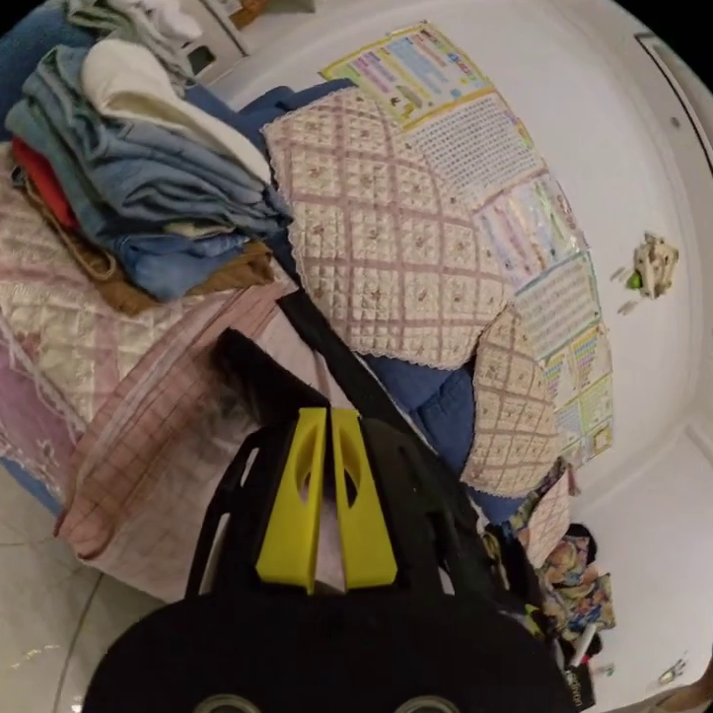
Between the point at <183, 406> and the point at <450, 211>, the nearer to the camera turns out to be the point at <183, 406>.
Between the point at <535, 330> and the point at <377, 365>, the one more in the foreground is the point at <377, 365>.
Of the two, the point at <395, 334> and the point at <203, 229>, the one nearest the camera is the point at <203, 229>.
